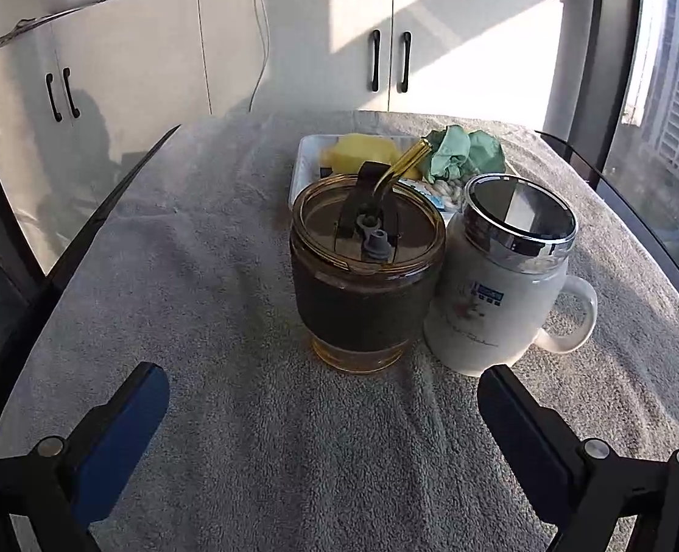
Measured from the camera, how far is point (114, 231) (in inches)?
14.68

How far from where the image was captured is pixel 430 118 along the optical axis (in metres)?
0.637

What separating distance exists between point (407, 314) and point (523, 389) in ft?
0.381

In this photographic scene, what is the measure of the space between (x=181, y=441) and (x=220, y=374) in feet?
0.189

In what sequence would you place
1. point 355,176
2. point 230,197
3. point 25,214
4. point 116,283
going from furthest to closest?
point 25,214
point 230,197
point 116,283
point 355,176

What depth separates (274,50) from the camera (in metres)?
0.644

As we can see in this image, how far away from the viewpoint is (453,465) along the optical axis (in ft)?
0.672

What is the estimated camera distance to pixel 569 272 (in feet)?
1.104

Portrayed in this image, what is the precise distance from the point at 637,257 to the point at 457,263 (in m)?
0.335

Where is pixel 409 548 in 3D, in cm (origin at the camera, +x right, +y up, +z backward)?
(4.1, -15.2, -16.7)

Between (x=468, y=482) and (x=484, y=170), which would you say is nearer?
(x=468, y=482)

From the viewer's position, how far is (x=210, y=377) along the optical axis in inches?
9.74

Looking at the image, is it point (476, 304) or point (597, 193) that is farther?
point (597, 193)

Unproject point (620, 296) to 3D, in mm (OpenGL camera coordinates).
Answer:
(293, -25, -311)

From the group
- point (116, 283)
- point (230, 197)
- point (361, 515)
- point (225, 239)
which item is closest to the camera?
point (361, 515)

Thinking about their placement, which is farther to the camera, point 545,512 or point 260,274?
point 260,274

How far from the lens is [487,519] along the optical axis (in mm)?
177

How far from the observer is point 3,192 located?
0.802 metres

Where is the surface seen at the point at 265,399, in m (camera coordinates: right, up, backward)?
(-0.049, -0.083, -0.237)

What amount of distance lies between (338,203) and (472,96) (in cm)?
66.8

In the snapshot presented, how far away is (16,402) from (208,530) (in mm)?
195

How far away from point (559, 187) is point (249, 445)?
510mm

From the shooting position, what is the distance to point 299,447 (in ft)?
0.702
